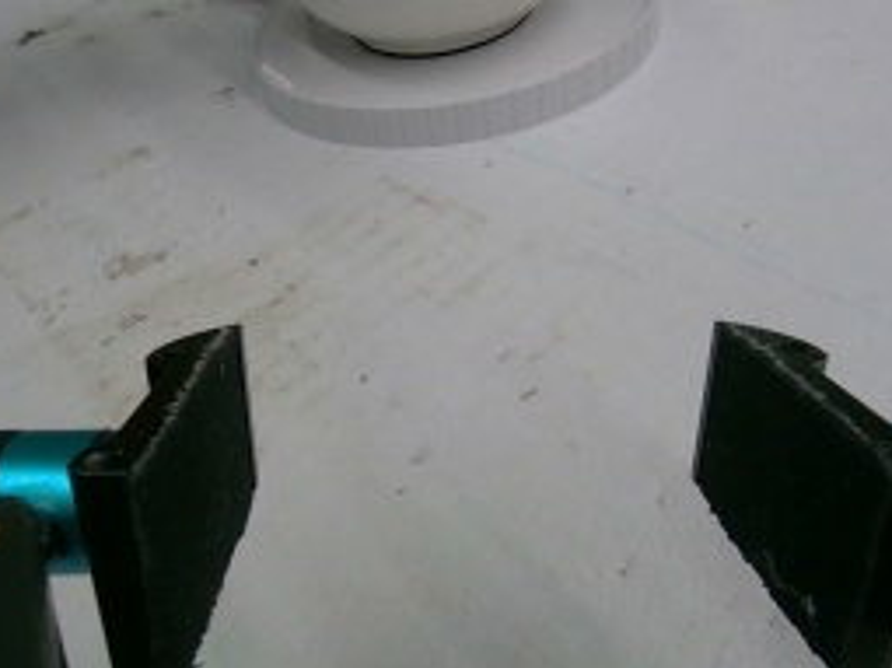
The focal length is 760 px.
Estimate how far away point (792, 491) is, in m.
0.09
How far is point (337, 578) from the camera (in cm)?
16.5
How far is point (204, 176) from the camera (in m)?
0.29
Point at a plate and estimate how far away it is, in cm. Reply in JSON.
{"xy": [463, 82], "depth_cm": 27.2}
